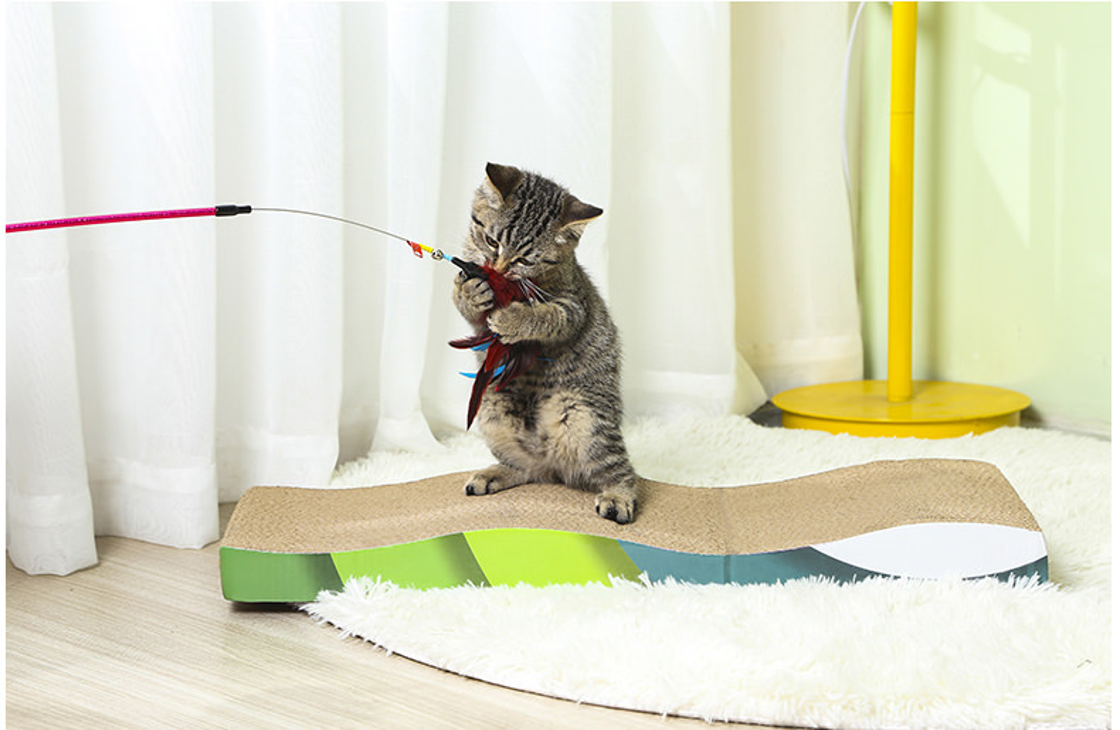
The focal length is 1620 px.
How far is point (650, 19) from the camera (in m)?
1.410
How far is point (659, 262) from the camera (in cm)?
145.1
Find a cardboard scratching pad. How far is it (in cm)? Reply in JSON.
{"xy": [651, 545], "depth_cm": 98.8}
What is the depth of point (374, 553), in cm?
98.9
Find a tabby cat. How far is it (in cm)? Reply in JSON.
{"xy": [564, 336], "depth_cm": 103.5}
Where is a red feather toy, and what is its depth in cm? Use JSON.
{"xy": [495, 347], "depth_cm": 103.2}
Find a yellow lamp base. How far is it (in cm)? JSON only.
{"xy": [905, 414], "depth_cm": 138.2}
